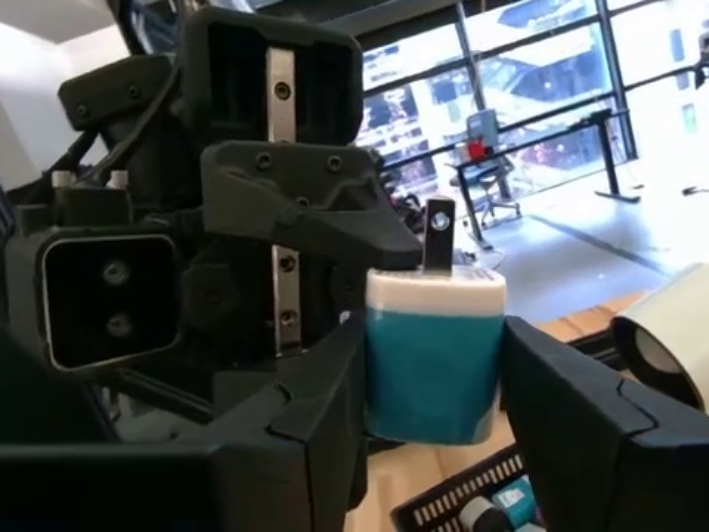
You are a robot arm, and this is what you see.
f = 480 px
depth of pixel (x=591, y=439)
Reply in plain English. The camera's distance to pixel (x=591, y=439) comes out to 0.064 metres.
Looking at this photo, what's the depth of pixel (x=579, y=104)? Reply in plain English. The picture puts pixel (x=579, y=104) at a depth of 3.928 metres.
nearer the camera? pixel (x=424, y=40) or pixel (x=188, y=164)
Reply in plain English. Of pixel (x=424, y=40) and pixel (x=188, y=164), the one in front from the camera's view is pixel (x=188, y=164).
